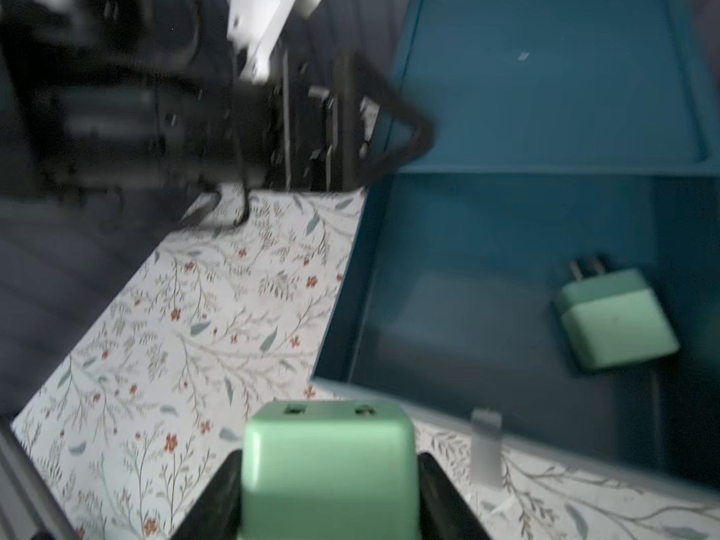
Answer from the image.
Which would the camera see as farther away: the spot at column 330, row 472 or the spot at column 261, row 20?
spot at column 261, row 20
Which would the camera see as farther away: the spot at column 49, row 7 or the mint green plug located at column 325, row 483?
spot at column 49, row 7
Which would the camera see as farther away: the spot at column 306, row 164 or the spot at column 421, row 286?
spot at column 421, row 286
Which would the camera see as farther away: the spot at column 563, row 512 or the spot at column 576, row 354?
spot at column 563, row 512
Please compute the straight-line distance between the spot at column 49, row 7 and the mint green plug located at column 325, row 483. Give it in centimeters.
18.2
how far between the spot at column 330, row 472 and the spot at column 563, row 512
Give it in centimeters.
32.9
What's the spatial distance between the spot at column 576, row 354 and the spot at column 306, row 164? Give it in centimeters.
19.3
